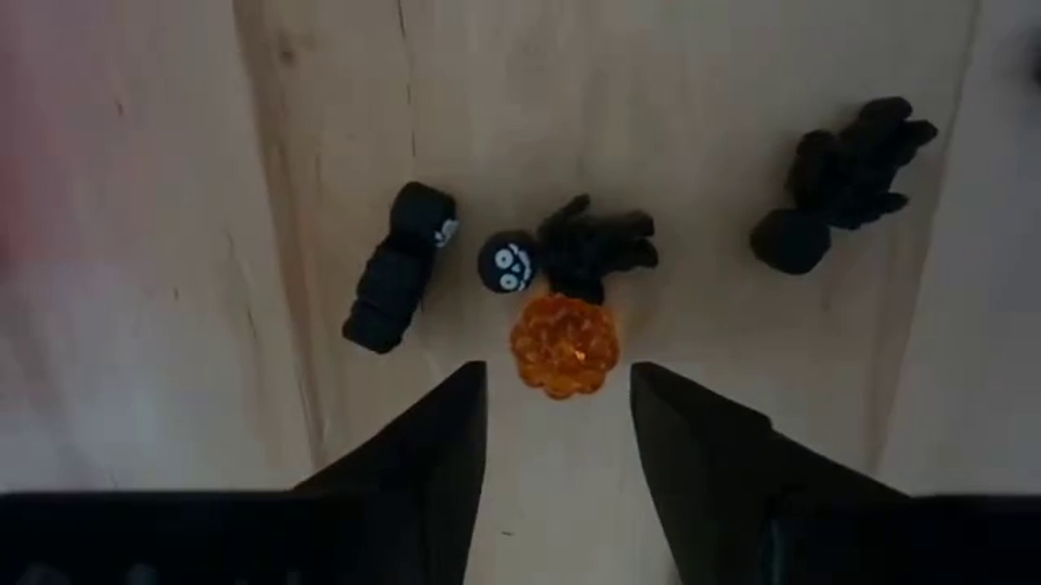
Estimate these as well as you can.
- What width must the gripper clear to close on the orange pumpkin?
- 0.021 m
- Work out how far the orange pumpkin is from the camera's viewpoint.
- 0.103 m
